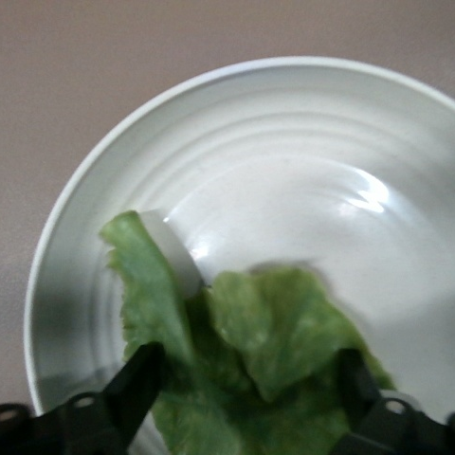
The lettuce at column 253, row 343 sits 0.041 m from the gripper's fingertips.
